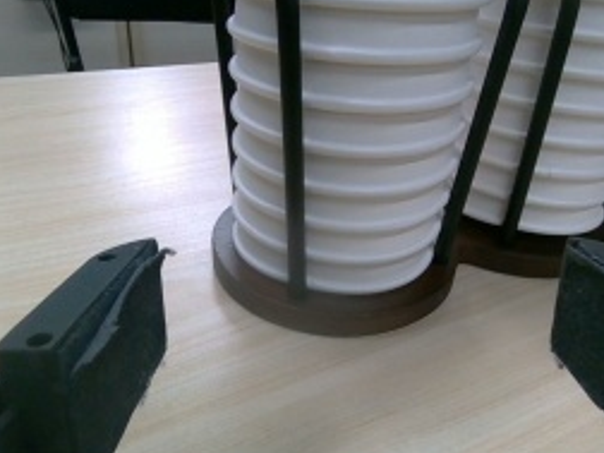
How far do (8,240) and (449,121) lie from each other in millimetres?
195

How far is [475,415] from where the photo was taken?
0.164 meters

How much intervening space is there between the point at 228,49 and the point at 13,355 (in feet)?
0.513

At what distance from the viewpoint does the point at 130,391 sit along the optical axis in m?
0.084

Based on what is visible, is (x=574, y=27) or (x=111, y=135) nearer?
(x=574, y=27)

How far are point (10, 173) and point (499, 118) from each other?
10.07 inches

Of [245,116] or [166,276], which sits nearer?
[245,116]

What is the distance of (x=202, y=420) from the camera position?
0.157 meters

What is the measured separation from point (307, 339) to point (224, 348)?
31 mm

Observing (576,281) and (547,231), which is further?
(547,231)

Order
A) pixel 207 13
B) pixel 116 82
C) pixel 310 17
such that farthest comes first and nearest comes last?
pixel 207 13 → pixel 116 82 → pixel 310 17

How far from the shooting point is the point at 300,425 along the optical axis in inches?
6.21

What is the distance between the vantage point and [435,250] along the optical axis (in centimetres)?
21.6

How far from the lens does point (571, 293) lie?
0.299ft

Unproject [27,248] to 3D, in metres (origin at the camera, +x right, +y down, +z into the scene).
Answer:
(-0.121, 0.010, 0.230)

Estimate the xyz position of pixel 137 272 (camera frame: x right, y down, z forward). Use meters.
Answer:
(-0.028, 0.008, 0.089)

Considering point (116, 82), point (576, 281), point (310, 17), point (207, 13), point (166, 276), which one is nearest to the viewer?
point (576, 281)

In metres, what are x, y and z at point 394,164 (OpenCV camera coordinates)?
(0.030, -0.020, 0.172)

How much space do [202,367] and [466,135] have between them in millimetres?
128

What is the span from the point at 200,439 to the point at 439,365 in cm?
8.6

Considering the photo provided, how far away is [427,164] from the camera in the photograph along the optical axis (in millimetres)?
180

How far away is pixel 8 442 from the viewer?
0.064m

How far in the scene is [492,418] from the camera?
6.45 inches
